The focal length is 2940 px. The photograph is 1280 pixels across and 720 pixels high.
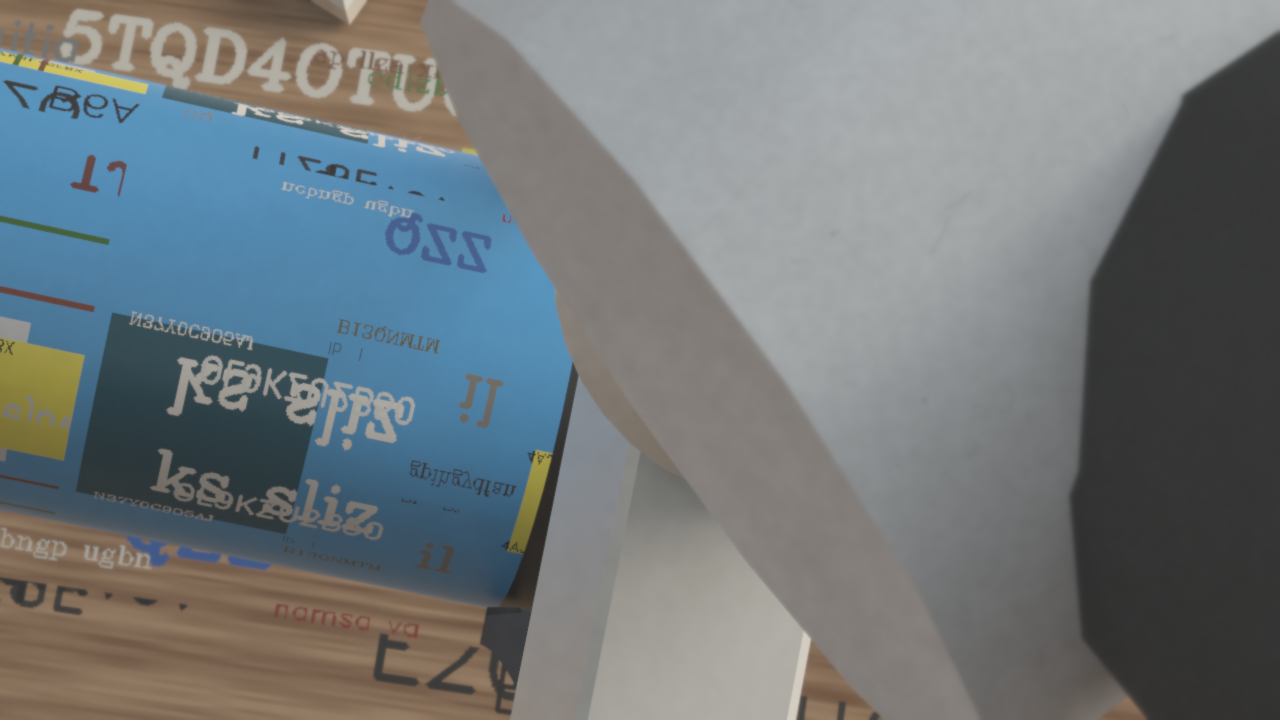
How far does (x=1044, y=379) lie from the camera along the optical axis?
0.18 m

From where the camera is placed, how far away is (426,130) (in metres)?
0.75

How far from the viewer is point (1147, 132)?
180 millimetres

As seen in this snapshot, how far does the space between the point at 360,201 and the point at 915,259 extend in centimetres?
30.7

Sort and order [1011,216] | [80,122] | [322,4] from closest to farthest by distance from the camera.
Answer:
[1011,216], [80,122], [322,4]

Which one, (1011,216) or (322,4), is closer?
(1011,216)

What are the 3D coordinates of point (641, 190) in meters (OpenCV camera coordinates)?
(0.000, -0.010, 0.179)

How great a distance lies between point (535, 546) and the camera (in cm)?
48.3

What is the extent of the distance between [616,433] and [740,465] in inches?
4.84

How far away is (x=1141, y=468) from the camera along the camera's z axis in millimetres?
177

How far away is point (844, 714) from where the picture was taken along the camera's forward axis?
0.71m

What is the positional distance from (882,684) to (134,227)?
0.887ft

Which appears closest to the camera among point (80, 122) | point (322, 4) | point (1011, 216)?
point (1011, 216)

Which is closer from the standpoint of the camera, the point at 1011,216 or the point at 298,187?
the point at 1011,216

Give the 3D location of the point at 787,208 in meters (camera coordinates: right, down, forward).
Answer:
(0.009, -0.009, 0.178)

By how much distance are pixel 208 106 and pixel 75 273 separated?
0.04m

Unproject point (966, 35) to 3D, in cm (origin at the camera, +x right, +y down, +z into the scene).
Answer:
(2.0, -2.0, 18.1)

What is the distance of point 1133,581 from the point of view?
0.18 m

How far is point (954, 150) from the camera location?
0.18m

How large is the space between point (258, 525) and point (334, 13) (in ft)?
0.96

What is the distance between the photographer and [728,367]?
0.626 ft

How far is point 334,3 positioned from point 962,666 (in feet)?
1.89
